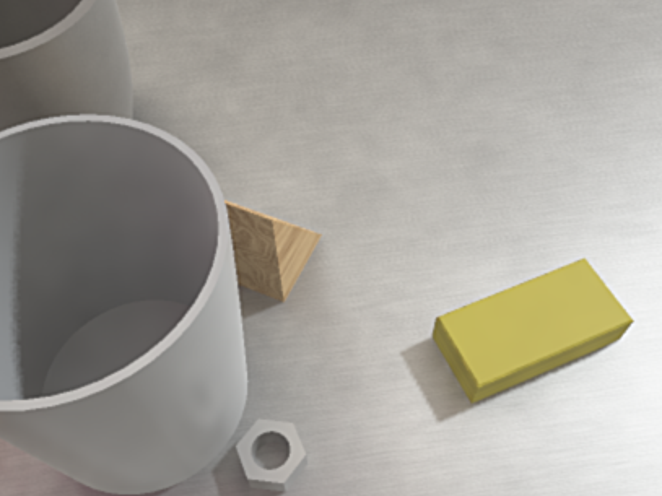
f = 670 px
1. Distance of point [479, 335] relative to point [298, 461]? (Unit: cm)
7
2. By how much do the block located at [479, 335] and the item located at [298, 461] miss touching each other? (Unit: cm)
6
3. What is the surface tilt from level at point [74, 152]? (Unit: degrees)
87
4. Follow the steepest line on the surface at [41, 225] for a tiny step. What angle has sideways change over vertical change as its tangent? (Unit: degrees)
4
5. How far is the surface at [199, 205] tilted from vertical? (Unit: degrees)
3
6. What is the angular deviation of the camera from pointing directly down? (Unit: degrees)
35
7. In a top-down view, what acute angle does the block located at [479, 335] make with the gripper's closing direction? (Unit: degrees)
24
